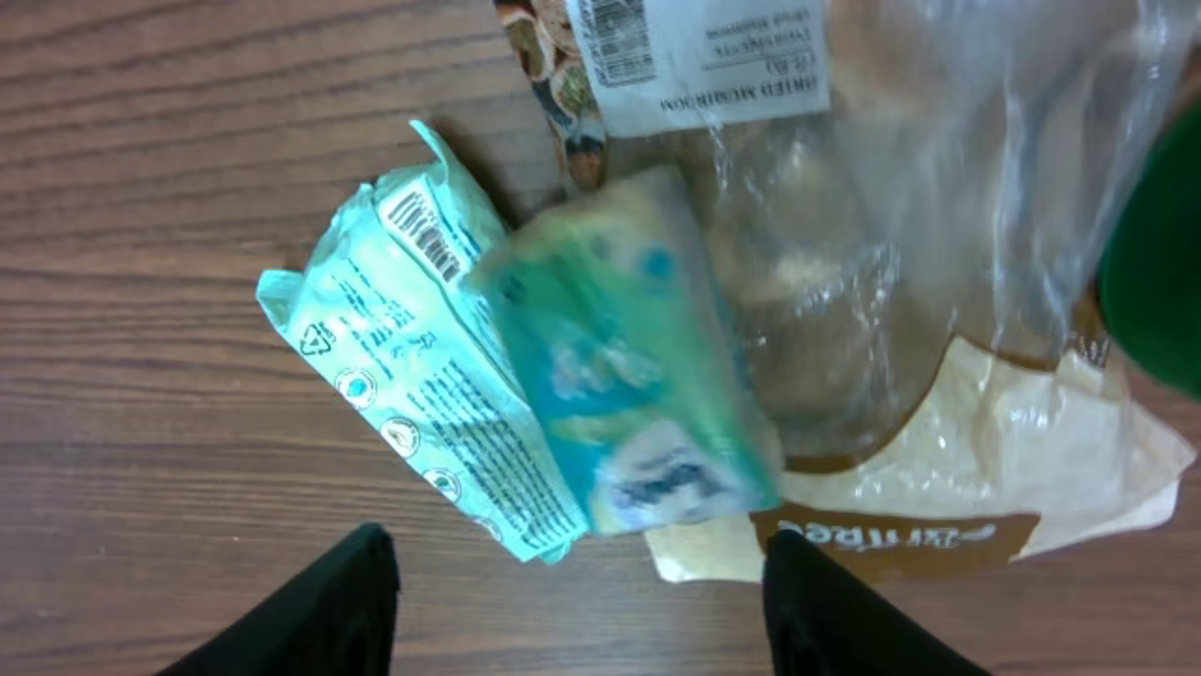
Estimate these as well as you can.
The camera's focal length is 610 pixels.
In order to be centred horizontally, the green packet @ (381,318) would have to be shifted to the right.
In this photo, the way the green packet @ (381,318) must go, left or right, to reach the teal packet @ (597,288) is right.
